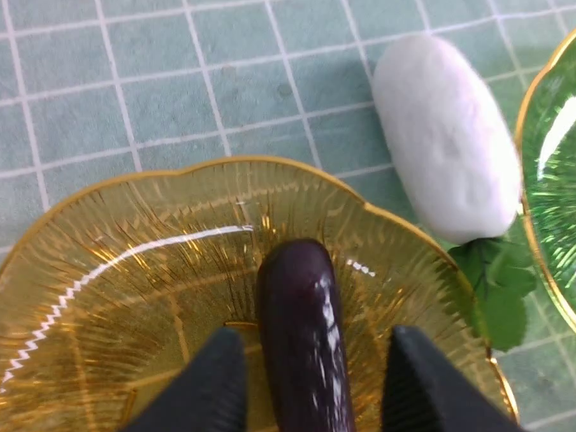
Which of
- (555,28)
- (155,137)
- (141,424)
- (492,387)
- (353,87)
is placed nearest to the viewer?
(141,424)

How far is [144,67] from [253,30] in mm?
68

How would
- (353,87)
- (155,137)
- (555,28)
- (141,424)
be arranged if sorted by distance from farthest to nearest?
(555,28) > (353,87) > (155,137) > (141,424)

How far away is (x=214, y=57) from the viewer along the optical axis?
0.34 meters

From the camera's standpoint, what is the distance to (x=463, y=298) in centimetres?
27.2

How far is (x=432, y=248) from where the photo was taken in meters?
0.27

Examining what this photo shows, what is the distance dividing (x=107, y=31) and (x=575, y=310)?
0.29m

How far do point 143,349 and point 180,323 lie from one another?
0.02 m

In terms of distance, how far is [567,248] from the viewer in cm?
32.9

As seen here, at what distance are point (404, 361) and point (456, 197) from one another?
18.9cm

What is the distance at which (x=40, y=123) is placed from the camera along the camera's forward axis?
0.31 m

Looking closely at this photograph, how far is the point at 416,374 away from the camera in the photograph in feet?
0.30

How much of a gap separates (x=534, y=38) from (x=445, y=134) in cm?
15.3

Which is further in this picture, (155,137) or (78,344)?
(155,137)

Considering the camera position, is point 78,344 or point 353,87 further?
point 353,87

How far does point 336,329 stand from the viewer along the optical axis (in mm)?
259

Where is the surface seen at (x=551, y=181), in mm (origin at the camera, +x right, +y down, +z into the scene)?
(157, -21, 339)

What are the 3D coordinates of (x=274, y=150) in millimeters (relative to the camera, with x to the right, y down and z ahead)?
(-7, -37, 323)

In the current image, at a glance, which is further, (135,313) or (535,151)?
(535,151)

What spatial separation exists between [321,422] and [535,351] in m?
0.13

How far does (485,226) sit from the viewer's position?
275 mm

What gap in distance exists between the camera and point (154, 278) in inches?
11.10

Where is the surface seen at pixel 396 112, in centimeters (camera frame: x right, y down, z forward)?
(5.6, -5.3, 29.5)
